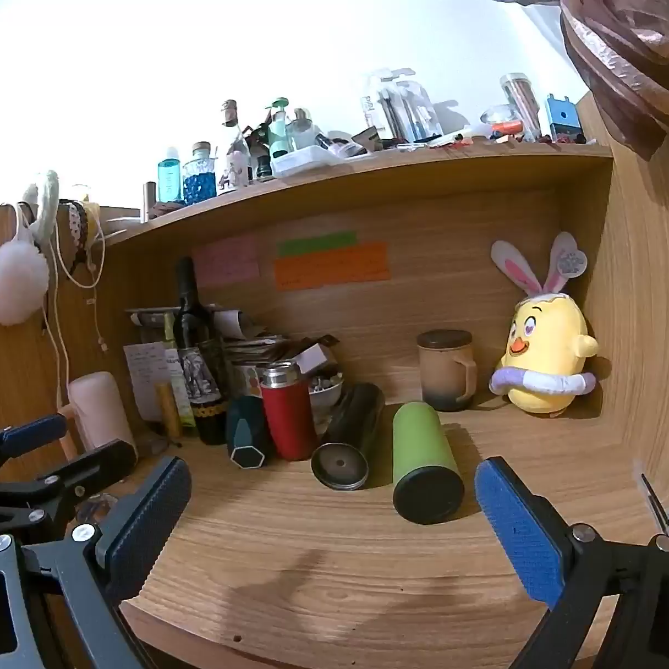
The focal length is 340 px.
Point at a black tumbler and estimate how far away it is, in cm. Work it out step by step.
Position in the image: (339, 462)
Endpoints: (326, 430), (373, 440)
Size in pixels = √((373 − 326)² + (440 − 430)²) = 48 px
Real size ≈ 5.5 cm
Depth = focal length × real size ÷ size in pixels = 340 × 5.5 ÷ 48 = 39.0 cm
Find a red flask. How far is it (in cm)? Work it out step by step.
Position in the image: (284, 385)
Endpoints: (280, 362), (297, 460)
Size in pixels = √((297 − 280)² + (460 − 362)²) = 99 px
Real size ≈ 13.1 cm
Depth = focal length × real size ÷ size in pixels = 340 × 13.1 ÷ 99 = 45.0 cm
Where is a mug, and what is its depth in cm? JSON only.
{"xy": [449, 373], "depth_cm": 48.9}
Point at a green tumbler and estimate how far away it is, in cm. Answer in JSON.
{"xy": [427, 485], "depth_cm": 27.9}
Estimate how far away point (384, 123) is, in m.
0.445
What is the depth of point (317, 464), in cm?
36.8
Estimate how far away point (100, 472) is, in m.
0.116
